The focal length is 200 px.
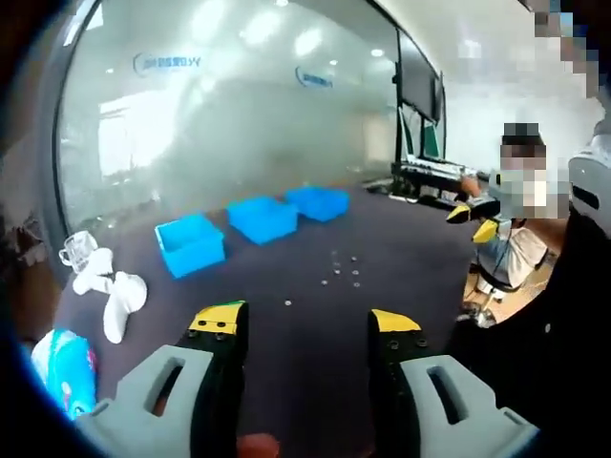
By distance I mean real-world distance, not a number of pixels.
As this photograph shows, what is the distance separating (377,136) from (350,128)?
1.055 ft

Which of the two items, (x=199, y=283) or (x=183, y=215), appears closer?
(x=199, y=283)

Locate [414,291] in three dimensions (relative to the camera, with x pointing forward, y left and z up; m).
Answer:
(0.271, -0.160, -0.109)

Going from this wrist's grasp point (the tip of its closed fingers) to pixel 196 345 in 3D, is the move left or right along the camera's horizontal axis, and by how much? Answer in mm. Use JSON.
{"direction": "left", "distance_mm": 45}

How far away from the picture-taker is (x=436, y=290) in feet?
0.87

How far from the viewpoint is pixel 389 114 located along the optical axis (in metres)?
1.30

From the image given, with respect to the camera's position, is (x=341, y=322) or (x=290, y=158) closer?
(x=341, y=322)

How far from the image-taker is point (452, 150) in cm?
286.5

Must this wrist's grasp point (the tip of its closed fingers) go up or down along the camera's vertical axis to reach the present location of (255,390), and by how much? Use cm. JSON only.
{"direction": "down", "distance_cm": 11.3}

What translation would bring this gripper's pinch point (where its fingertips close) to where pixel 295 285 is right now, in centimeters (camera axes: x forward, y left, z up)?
(17.5, 2.2, -4.9)

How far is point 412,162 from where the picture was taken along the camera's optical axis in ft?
2.55

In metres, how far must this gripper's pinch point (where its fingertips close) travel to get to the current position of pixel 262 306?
0.16

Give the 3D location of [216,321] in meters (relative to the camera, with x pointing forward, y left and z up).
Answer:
(0.083, 0.047, -0.049)

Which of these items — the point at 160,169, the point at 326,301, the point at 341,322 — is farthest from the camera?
the point at 160,169

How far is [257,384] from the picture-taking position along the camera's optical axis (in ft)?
0.48

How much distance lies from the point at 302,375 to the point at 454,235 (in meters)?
0.50

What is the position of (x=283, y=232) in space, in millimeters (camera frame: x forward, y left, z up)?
(454, 64, -25)

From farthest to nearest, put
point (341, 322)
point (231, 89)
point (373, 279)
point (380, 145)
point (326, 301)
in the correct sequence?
point (380, 145) > point (231, 89) > point (373, 279) > point (326, 301) > point (341, 322)

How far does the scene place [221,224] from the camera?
20.75 inches

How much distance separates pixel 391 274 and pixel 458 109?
12.704 ft

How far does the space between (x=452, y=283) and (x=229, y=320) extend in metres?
0.34

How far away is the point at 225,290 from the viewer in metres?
0.28

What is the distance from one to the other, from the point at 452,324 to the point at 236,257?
386mm

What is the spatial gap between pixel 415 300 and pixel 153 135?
0.74 meters

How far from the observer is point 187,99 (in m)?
0.46

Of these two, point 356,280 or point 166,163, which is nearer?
point 356,280

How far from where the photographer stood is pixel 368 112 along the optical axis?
1107 mm
